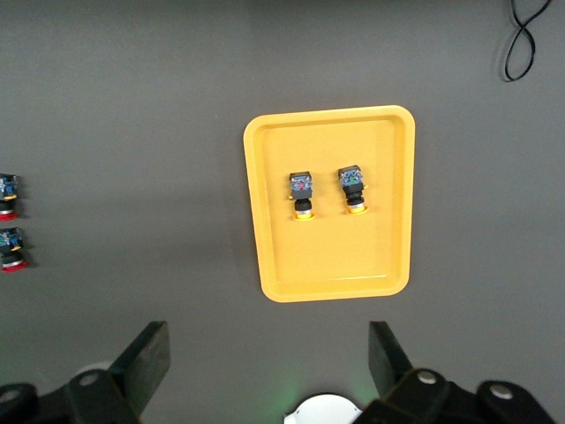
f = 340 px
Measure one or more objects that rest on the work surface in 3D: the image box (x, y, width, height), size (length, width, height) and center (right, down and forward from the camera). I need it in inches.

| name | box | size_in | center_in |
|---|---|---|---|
| yellow plastic tray | [244, 106, 171, 196] | [13.1, 10.4, 1.2] | [3.3, 0.0, 23.0] |

